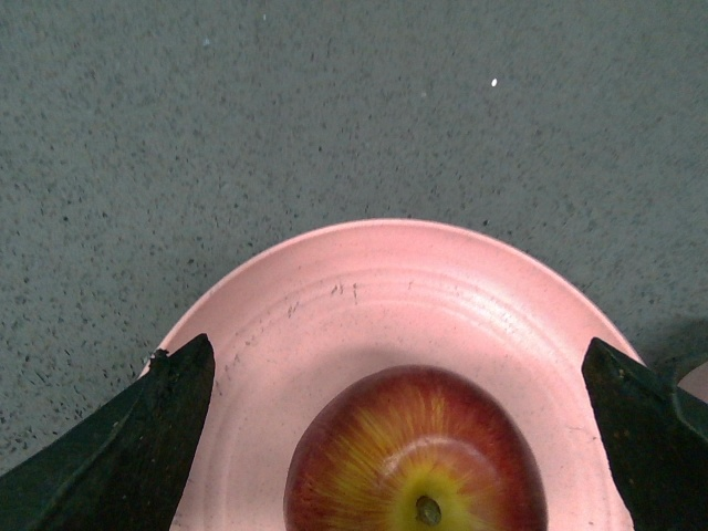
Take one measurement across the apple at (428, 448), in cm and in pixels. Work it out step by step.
Physical size ≈ 6.4 cm
Edge pixels: (303, 448), (527, 448)
Size in pixels = 527 − 303 = 224 px
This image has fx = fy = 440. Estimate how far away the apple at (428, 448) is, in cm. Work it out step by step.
Distance from the camera = focal length × physical size / size in pixels = 440 × 6.4 / 224 = 12.6 cm
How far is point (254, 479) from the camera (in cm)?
17.2
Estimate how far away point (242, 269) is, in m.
0.182
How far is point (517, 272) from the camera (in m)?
0.205
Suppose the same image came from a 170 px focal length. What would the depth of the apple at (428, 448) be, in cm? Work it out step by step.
Distance from the camera = focal length × physical size / size in pixels = 170 × 6.4 / 224 = 4.9 cm
